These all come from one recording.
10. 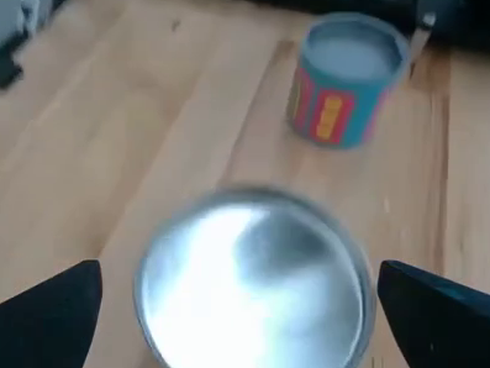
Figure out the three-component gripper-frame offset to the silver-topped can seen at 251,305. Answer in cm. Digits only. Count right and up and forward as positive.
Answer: 0.2, -1.4, 0.5
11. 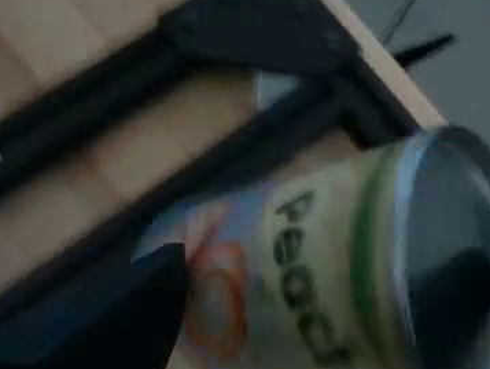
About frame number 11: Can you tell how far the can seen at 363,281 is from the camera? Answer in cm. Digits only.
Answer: 8.4
